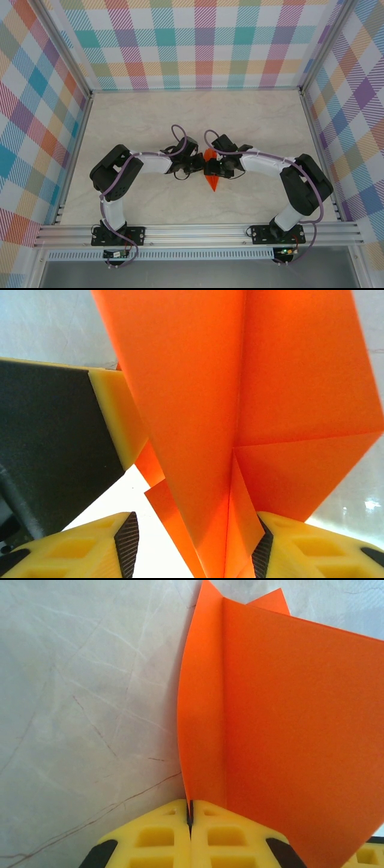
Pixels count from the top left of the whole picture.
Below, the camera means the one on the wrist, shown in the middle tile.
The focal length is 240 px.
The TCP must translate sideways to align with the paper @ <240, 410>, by 1.9 cm right.
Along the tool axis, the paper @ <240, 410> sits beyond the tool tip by 2.2 cm.
